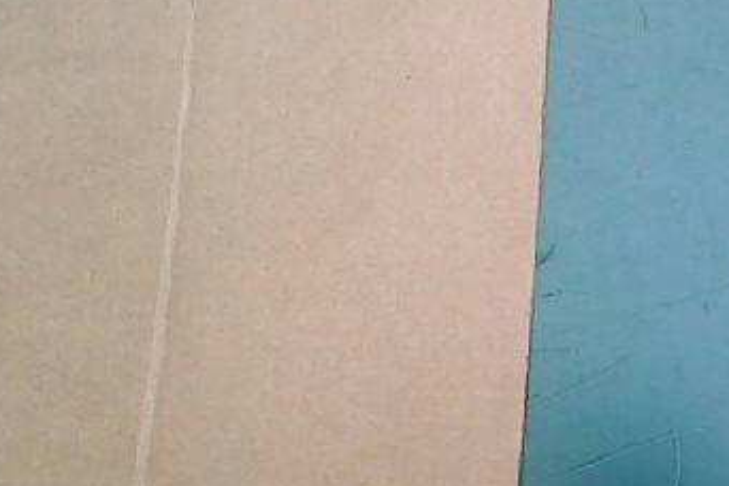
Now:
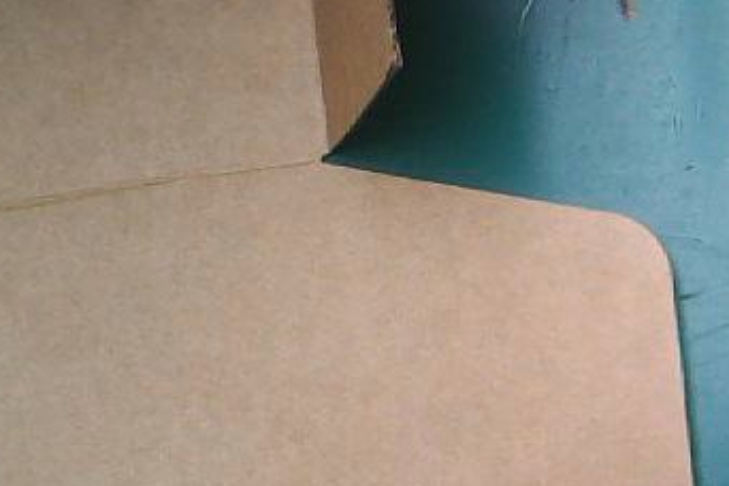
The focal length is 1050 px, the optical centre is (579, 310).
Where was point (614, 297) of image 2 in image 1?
[345, 356]
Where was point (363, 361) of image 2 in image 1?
[90, 442]
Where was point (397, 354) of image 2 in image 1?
[126, 432]
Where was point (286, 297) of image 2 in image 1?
[3, 383]
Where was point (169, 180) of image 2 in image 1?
out of view
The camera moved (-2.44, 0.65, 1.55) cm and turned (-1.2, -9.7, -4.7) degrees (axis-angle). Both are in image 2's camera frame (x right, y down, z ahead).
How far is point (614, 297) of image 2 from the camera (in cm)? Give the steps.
In image 1: (345, 356)
Lens distortion: small
With the camera's turn undone = (345, 356) rotated by (1.2, 9.7, 4.7) degrees = (524, 321)
Parallax in x = 524 - 614 = -90 px
Pixels from centre = 524 - 579 = -55 px
Depth = (focal length × move right - pixels from centre × move ahead) / parallax = (1050 × (-2.44) - (-55) × 1.55) / (-90) = (-2562 - (-85.25)) / (-90) = -2476.75 / (-90) = 27.5 cm
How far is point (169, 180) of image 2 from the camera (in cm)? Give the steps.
In image 1: out of view, so can't triangulate
Depth by eye ≈ 30.8 cm
